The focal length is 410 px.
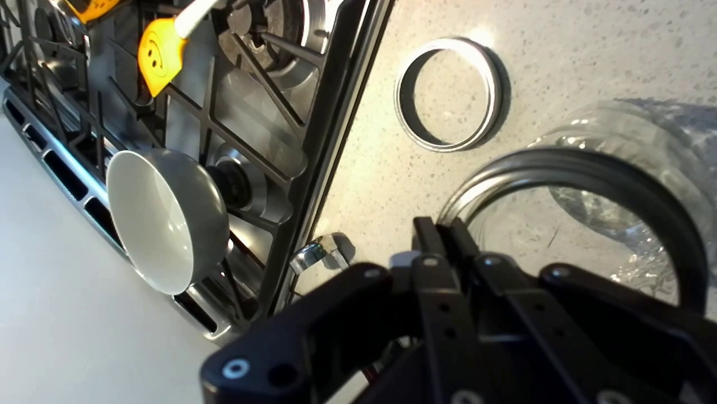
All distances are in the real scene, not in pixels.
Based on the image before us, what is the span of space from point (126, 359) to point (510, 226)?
21.00 inches

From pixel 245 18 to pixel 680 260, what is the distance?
405 millimetres

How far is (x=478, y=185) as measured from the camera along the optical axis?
0.167 m

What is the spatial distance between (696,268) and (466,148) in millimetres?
207

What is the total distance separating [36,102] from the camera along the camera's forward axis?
0.793 meters

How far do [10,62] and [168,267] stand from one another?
23.80 inches

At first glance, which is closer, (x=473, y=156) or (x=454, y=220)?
(x=454, y=220)

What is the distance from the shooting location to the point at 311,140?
1.277ft

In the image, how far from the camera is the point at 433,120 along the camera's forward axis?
34.8cm

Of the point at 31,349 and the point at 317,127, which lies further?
the point at 31,349

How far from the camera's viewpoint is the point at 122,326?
0.590 meters

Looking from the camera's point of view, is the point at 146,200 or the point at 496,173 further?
the point at 146,200

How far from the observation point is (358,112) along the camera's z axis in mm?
389

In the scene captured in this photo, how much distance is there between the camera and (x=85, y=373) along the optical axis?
532mm

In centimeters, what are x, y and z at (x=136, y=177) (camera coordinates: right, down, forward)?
(-28.0, -3.4, 51.4)

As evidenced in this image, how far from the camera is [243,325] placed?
557 millimetres

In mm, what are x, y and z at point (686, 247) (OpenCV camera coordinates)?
(108, 15, 136)
